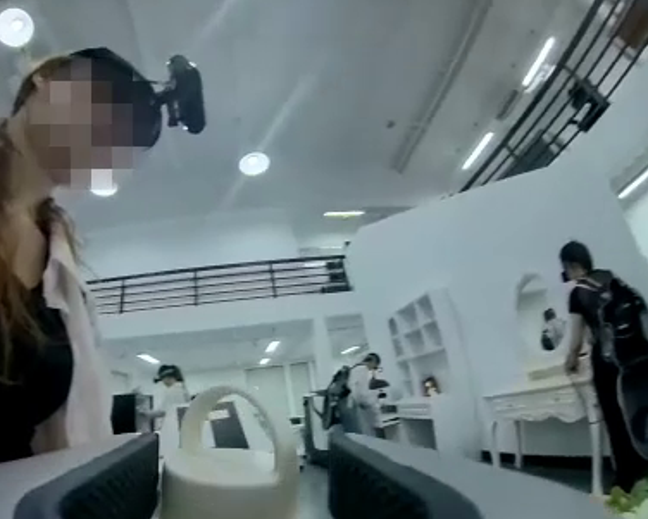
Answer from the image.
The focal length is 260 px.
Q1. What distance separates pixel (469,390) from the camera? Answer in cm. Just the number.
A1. 250.0

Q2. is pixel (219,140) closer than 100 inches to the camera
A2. No

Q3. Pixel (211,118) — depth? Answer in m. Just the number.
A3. 4.291

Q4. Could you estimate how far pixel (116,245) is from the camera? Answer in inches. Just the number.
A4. 185.2

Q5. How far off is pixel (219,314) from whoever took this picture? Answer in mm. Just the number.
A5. 4116

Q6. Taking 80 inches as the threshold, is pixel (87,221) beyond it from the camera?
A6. Yes

